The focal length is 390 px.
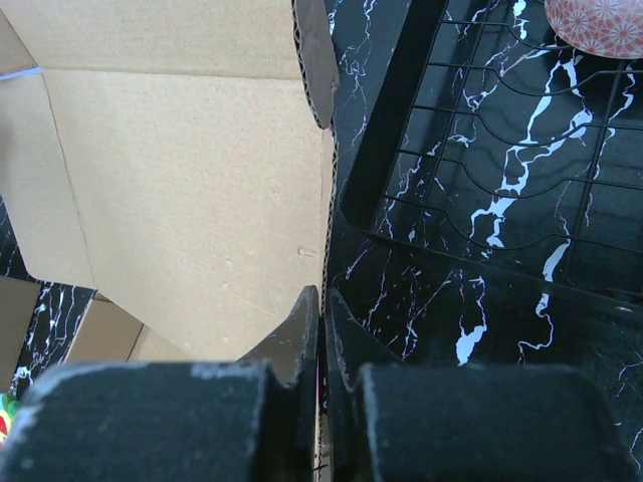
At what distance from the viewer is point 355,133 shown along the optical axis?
337 mm

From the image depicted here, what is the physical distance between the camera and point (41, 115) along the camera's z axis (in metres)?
0.269

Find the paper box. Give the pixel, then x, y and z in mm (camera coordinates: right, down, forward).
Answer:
(182, 170), at (-75, -39, 205)

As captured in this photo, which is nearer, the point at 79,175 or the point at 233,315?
the point at 233,315

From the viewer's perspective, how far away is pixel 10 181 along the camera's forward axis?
0.294 metres

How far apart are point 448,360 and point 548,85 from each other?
0.203 meters

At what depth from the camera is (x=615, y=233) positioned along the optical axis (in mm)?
234

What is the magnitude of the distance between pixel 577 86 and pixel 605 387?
19.3 centimetres

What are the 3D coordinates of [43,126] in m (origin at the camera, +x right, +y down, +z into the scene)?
(-0.197, -0.083, 0.272)

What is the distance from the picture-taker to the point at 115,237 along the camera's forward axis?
10.85 inches

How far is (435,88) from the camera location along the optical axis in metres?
0.313

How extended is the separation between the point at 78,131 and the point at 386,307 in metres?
0.240

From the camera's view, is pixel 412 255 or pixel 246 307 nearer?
pixel 246 307

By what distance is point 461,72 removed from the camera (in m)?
0.306

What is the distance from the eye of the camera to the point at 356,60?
0.356 meters

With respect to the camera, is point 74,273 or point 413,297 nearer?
point 413,297

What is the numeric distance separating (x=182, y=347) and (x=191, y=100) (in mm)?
172

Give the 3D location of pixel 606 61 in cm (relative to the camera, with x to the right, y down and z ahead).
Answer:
(18.7, -12.3, 26.0)
